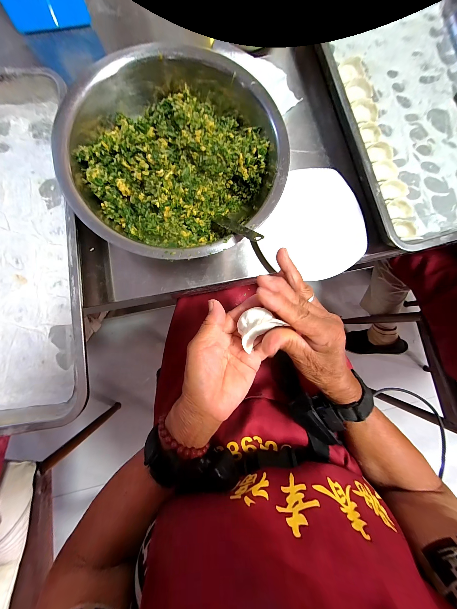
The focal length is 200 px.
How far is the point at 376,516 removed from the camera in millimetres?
177

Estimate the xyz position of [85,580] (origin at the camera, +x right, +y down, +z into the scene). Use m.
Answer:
(-0.131, 0.253, 0.184)

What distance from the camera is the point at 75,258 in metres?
0.265

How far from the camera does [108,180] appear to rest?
253mm

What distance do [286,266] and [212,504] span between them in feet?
0.822

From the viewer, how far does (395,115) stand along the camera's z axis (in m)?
0.377

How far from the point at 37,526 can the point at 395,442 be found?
0.708 m

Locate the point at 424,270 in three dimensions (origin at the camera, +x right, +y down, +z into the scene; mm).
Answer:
(522, -90, 535)

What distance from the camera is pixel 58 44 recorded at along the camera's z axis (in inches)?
13.86

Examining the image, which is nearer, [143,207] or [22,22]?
[143,207]

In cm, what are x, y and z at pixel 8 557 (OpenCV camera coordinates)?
(-42.3, 48.8, 38.6)

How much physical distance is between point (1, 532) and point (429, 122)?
1.136 meters

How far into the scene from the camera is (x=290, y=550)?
0.153 metres

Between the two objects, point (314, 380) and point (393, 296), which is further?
point (393, 296)

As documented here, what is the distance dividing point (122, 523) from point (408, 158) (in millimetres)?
679

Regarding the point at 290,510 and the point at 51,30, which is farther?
the point at 51,30

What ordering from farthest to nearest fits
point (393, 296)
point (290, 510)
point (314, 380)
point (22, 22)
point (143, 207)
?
point (393, 296) → point (22, 22) → point (143, 207) → point (314, 380) → point (290, 510)

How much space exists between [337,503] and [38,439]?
1.096 metres

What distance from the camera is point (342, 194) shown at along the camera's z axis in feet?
1.130

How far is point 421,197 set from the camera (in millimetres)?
368

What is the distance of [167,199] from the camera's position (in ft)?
0.802

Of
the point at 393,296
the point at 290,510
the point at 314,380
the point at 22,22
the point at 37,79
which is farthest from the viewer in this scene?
the point at 393,296

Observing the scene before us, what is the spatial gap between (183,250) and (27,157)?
316 mm
